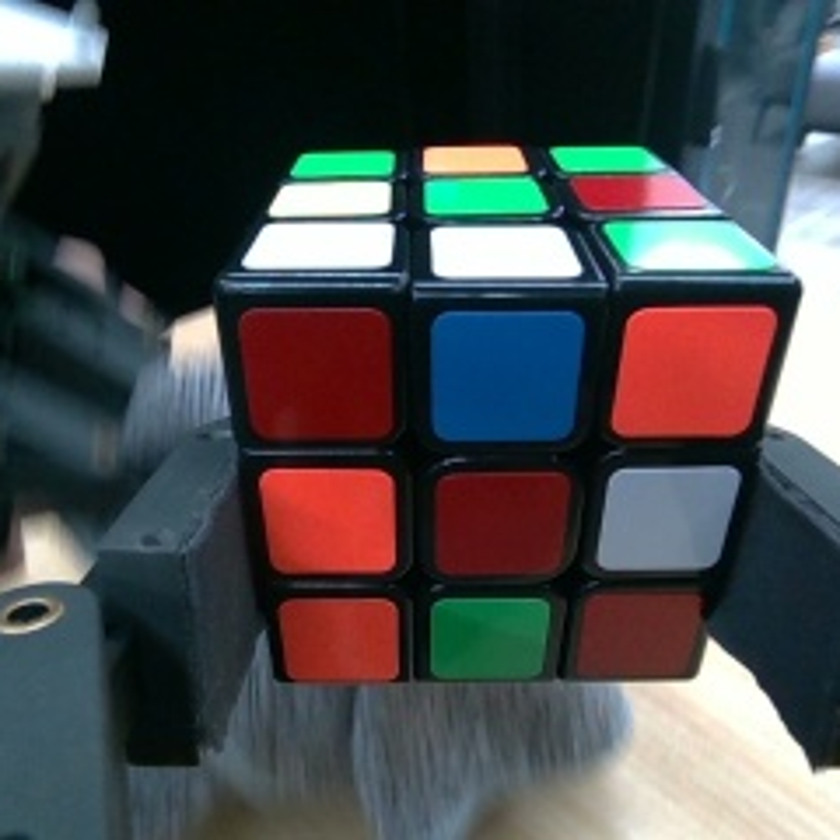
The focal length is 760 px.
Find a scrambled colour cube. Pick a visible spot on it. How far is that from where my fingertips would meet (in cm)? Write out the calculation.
Where the fingertips would meet: at (481, 463), depth: about 11.2 cm
Scrambled colour cube: at (505, 421), depth: about 8.0 cm
Forward = object depth - fingertip depth = 8.0 - 11.2 = -3.2 cm
Right of the fingertips: about 0.0 cm
Down from the fingertips: about -0.6 cm
Total distance = sqrt(forward^2 + right^2 + down^2) = sqrt((-3.2)^2 + 0.0^2 + (-0.6)^2) = 3.3 cm
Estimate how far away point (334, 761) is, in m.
0.231
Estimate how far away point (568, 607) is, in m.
0.093
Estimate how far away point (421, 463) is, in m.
0.083
